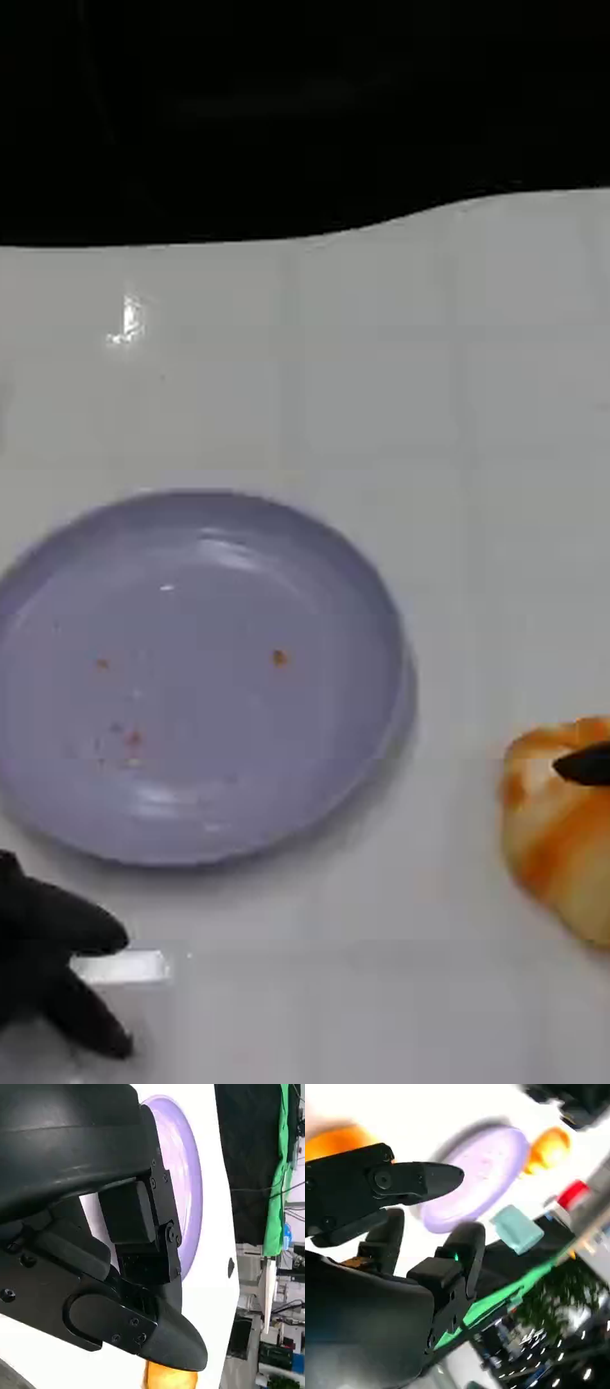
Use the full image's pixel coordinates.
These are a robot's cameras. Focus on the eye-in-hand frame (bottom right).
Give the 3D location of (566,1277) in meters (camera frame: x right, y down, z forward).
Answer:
(1.574, 0.607, 3.724)

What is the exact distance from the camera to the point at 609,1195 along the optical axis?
7.386 feet

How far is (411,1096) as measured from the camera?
0.750 ft

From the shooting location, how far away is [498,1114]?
1.070 feet

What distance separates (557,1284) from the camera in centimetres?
381.2

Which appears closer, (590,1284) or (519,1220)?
(519,1220)

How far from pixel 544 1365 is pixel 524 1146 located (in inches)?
212.70

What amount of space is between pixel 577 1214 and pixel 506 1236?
2163 millimetres

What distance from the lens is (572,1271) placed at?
3.685m

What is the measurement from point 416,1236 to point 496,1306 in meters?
0.859

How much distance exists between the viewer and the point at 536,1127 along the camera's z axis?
0.409 meters

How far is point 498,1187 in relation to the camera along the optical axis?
45.7 cm

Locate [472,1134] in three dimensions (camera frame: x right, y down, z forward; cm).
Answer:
(1.9, -13.3, 32.4)

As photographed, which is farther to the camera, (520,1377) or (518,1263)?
(520,1377)

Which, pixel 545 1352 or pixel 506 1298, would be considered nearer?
pixel 506 1298

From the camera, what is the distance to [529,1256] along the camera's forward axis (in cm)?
107.8

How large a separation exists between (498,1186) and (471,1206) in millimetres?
59
